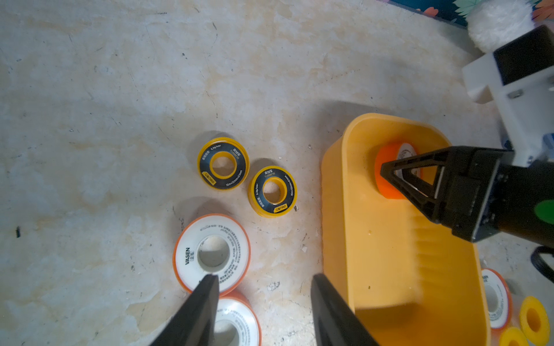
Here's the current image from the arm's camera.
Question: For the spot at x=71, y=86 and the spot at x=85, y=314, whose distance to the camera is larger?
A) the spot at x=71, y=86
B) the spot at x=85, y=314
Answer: A

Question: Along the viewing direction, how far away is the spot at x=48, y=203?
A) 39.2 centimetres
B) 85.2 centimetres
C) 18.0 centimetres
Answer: C

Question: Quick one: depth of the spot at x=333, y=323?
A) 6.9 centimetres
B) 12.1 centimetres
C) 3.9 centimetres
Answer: A

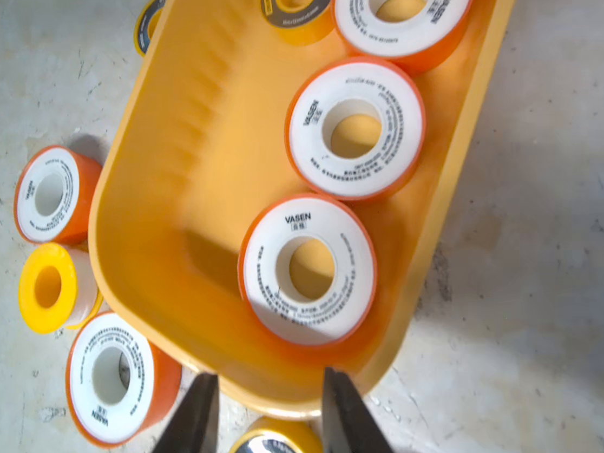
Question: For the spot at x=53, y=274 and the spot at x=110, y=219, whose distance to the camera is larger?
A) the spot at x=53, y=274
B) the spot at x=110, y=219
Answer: A

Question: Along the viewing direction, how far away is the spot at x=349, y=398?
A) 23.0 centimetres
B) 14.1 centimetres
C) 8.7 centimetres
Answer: C

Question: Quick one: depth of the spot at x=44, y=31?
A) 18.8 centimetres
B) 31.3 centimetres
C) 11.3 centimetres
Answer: B

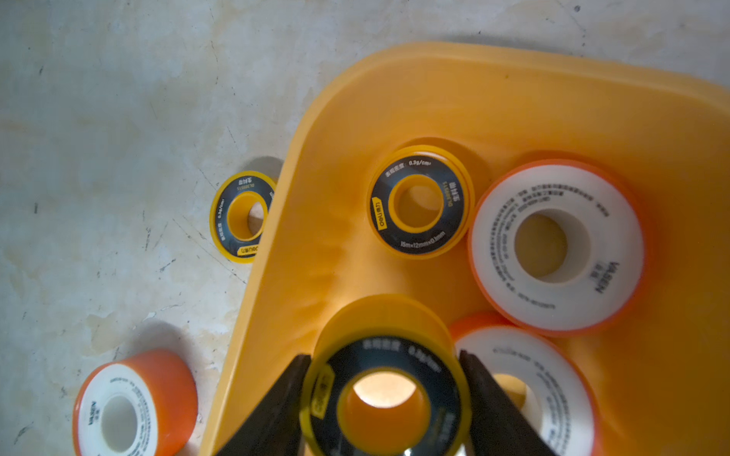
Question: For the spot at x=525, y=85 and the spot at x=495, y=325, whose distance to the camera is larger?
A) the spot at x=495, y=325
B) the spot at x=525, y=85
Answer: A

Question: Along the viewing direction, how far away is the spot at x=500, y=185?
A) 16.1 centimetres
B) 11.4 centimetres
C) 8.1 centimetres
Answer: B

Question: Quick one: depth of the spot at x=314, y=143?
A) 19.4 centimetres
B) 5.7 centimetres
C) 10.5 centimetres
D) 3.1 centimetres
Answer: C

